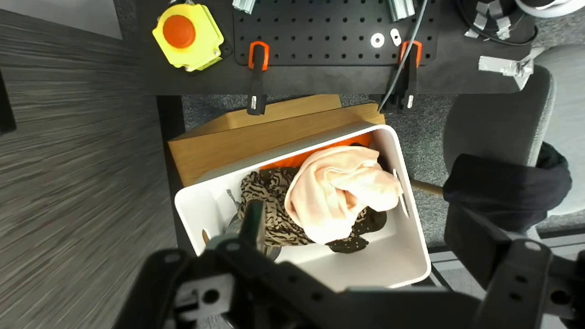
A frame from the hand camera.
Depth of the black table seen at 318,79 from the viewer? It's about 53.1 cm away.
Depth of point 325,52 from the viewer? It's about 51.4 cm away.
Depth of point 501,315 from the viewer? It's about 7.5 cm away.
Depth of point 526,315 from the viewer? It's about 7.7 cm away.
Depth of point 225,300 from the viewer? It's about 11.4 cm away.
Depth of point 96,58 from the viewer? It's about 73.8 cm away.
